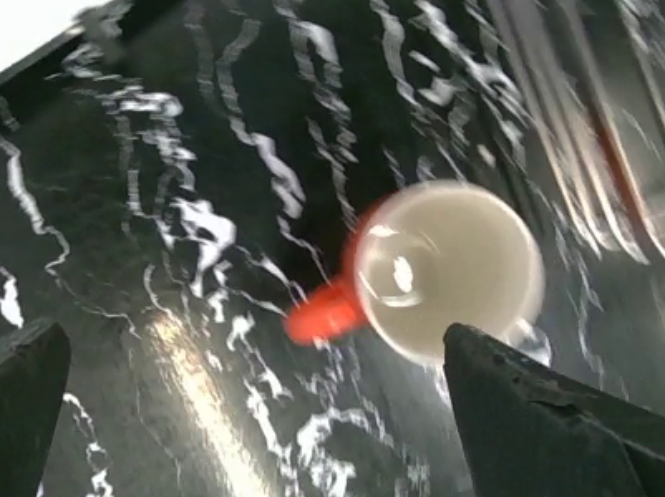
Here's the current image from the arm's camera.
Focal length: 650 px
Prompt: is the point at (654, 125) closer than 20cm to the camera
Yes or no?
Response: No

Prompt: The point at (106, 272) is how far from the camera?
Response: 37.4cm or so.

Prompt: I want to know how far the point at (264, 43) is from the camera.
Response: Maybe 38.5cm.

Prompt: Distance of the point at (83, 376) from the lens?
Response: I'd say 37.3cm.

